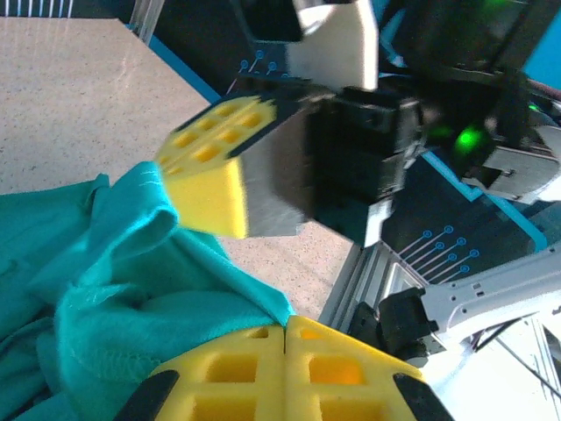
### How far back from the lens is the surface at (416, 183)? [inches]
26.8 inches

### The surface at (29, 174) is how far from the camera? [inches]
16.1 inches

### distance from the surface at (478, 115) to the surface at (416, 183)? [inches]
19.5 inches

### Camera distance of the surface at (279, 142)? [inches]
5.2 inches

